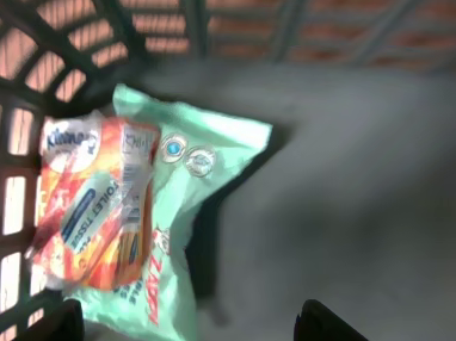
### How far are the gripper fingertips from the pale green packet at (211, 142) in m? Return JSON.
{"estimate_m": 0.098}

